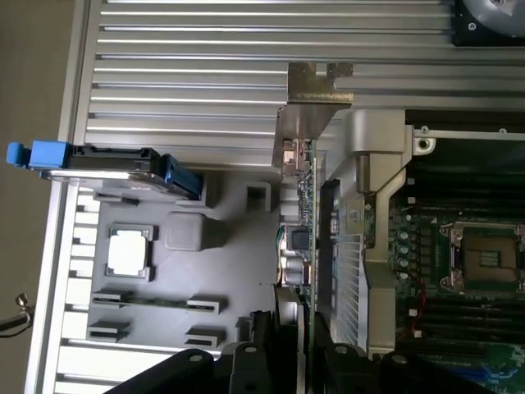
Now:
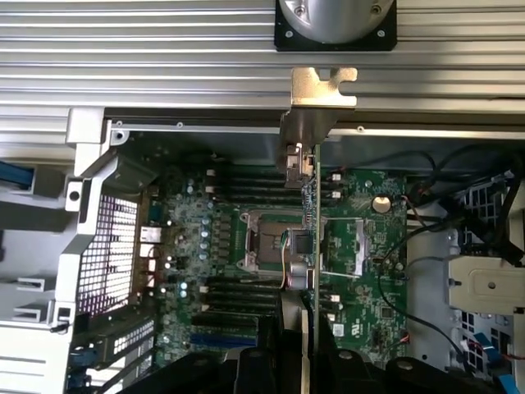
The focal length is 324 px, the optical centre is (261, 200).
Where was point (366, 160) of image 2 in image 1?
out of view
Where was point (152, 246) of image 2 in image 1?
hidden
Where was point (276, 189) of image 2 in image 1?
[478, 199]
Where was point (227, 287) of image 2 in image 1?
[430, 309]
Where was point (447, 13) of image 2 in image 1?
out of view
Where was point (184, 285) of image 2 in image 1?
hidden
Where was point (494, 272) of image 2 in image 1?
out of view
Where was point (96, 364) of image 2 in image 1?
out of view
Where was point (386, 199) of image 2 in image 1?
out of view
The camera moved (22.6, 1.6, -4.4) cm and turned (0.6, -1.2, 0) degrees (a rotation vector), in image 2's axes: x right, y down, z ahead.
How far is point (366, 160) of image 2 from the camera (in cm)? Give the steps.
Match in image 1: out of view, so can't triangulate
Estimated depth: about 34.0 cm
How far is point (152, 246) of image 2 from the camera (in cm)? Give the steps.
Match in image 1: hidden, so can't triangulate
Estimated depth: about 36.5 cm
